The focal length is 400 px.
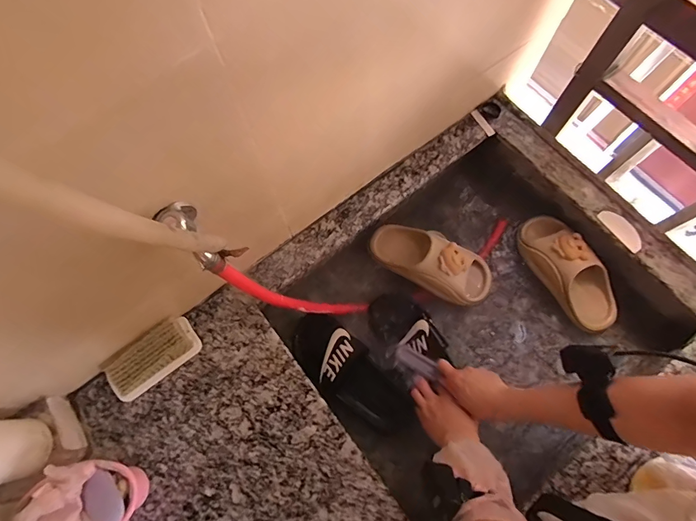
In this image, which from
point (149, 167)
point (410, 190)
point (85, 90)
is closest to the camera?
point (85, 90)

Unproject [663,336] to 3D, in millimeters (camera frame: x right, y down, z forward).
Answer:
(589, 143, 748)

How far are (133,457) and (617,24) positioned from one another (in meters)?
0.918

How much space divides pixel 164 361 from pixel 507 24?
0.762 m

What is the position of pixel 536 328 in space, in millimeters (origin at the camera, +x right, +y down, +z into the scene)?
(372, 135, 790)

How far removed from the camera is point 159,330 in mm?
604

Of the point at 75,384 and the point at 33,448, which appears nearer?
the point at 33,448

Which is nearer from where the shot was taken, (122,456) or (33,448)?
(33,448)

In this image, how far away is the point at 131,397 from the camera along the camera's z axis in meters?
0.607

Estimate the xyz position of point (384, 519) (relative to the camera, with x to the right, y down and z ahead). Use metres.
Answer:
(0.049, 0.354, 0.548)

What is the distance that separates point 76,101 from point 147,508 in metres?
0.547

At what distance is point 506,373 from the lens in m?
0.757

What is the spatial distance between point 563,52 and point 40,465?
966mm

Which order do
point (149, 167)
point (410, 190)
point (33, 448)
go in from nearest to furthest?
point (149, 167) → point (33, 448) → point (410, 190)

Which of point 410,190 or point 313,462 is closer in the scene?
point 313,462

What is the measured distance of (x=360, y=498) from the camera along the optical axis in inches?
21.92

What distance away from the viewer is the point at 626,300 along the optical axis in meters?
0.778

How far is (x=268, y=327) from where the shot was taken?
25.27 inches

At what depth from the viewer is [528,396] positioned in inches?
21.98

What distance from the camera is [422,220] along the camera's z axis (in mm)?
870

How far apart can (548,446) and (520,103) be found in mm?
637

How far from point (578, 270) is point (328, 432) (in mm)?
518

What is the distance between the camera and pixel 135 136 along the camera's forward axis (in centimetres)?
30.9
